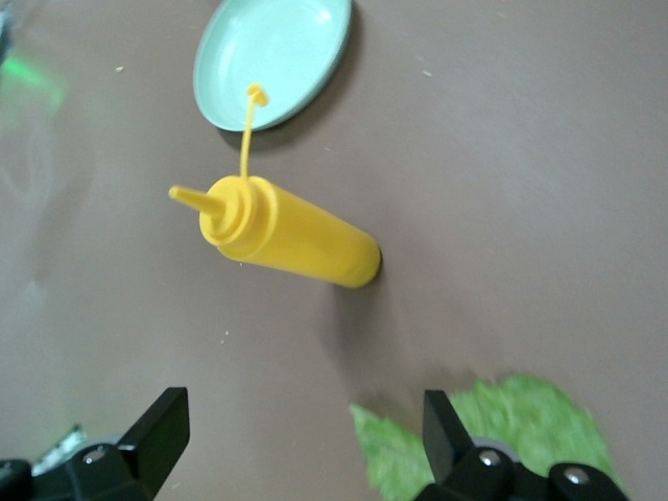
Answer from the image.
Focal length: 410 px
the lettuce near [501, 434] depth (cm)	24.8
the yellow bottle distance to camera (cm)	21.8
closest to lens, the spot at [410, 454] or the spot at [111, 399]	spot at [410, 454]
